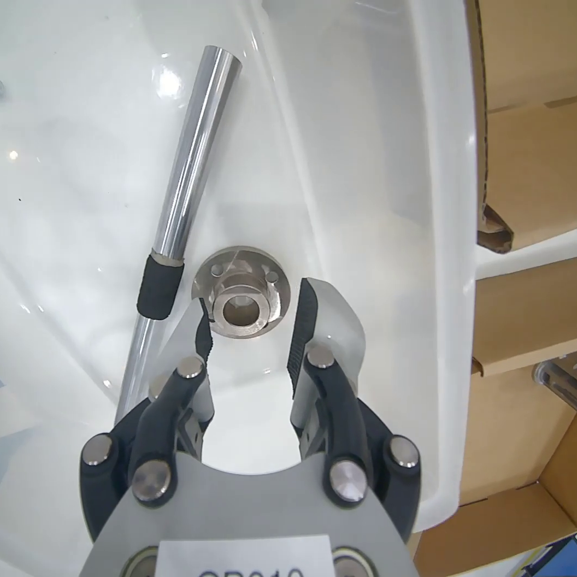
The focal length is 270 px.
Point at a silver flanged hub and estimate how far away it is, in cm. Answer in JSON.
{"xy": [241, 285], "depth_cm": 12.6}
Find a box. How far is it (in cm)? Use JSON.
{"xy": [535, 481], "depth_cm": 28.7}
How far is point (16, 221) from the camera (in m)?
0.133
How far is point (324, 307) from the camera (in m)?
0.102
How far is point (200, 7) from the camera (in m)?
0.101
